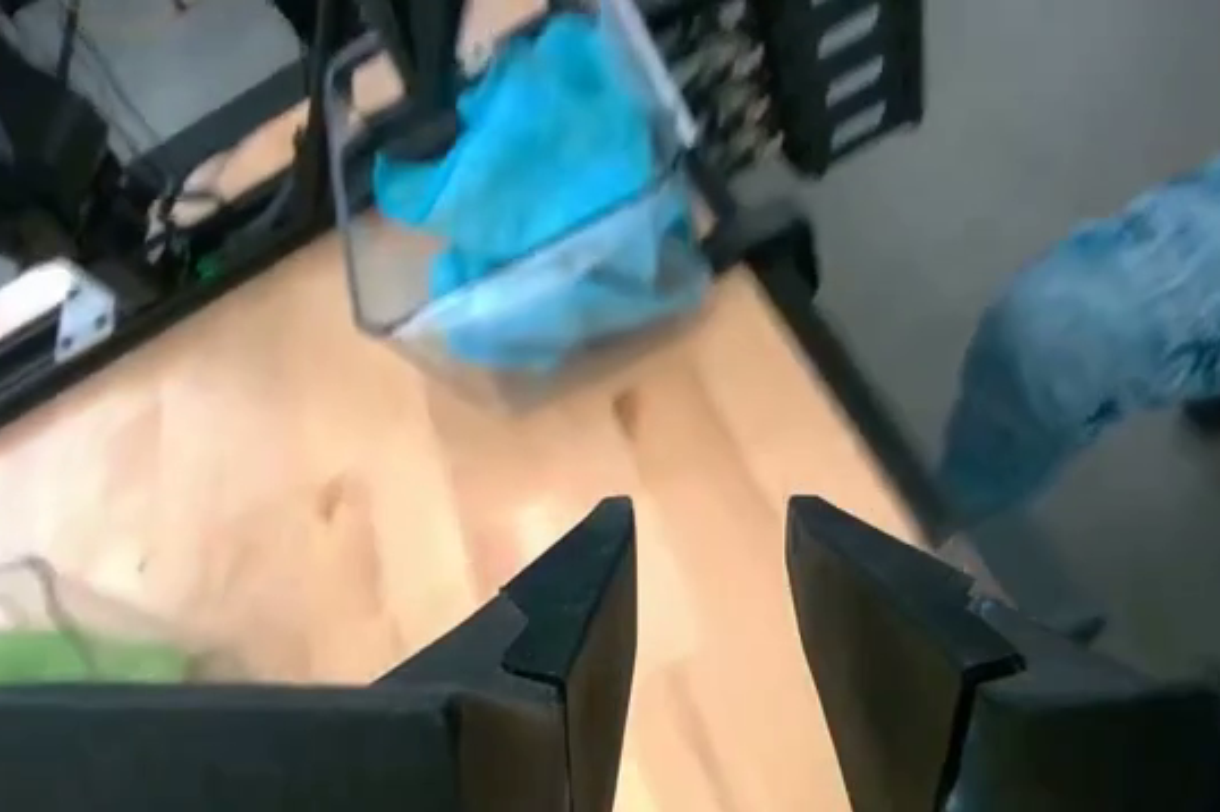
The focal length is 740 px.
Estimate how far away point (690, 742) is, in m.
0.283
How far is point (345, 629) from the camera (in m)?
0.361
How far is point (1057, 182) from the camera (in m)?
1.225
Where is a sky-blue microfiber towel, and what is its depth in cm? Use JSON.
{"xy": [549, 171], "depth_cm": 31.4}
